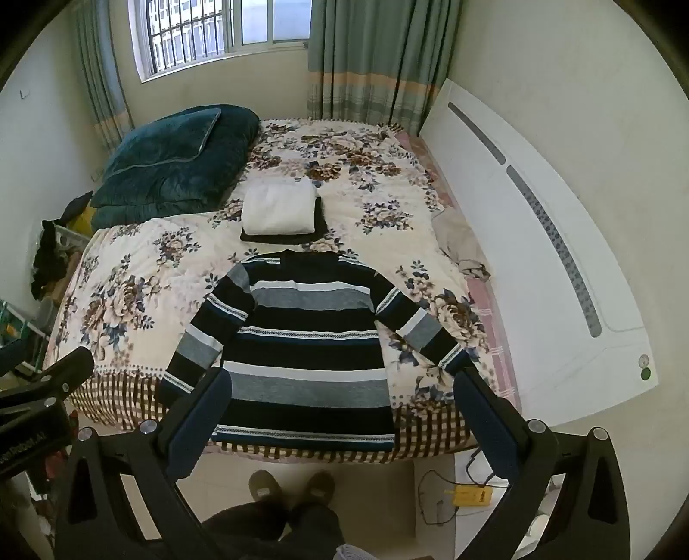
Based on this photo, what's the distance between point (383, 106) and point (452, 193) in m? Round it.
0.86
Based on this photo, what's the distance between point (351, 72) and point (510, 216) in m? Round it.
1.32
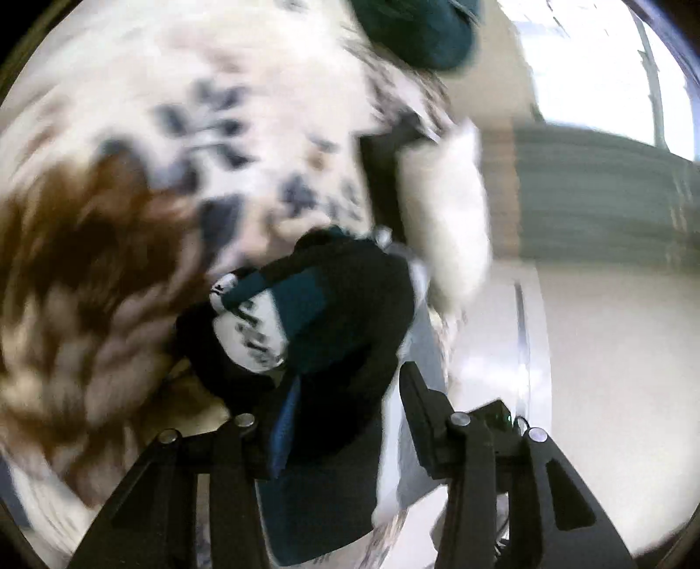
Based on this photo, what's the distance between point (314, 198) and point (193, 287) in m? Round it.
0.13
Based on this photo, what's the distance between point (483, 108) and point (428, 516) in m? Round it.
1.79
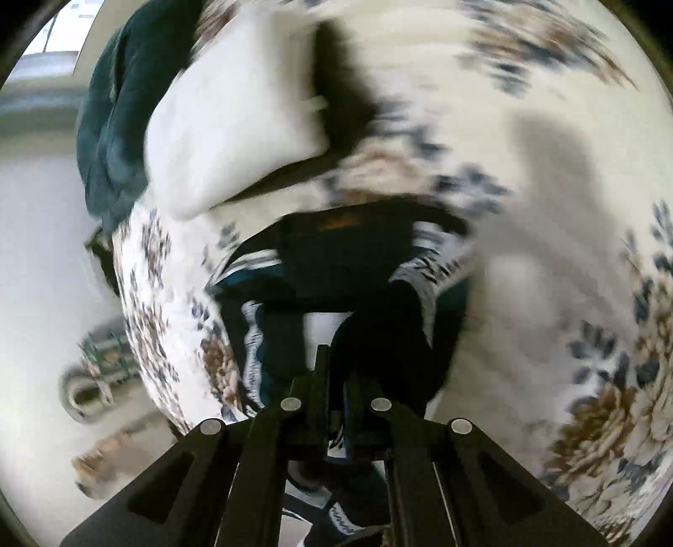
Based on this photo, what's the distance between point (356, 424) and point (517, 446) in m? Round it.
0.22
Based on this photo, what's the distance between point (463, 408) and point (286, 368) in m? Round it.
0.20
